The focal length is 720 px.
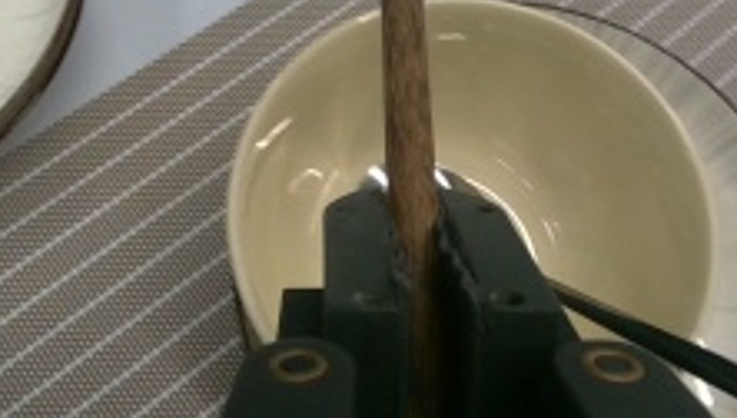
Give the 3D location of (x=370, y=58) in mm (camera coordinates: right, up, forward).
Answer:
(0, 42, 203)

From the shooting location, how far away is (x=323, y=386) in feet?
0.224

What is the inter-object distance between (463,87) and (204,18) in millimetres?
110

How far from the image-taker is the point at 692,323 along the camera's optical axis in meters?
0.173

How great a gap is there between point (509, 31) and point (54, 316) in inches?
6.52

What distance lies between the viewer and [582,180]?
8.65 inches

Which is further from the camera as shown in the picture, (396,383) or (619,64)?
(619,64)

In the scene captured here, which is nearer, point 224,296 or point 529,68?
point 529,68

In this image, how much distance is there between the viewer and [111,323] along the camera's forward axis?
0.754 feet

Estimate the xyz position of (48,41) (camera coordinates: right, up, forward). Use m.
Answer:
(-0.106, 0.056, 0.235)

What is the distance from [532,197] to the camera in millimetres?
233

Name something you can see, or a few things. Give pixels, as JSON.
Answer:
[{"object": "long brown wooden chopstick", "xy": [403, 11]}]

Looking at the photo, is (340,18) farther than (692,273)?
Yes

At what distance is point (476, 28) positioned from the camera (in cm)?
20.1

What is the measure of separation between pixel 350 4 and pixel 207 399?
0.509 ft

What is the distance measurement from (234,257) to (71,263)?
96mm

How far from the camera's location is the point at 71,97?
25.4cm

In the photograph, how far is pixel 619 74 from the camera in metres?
0.195
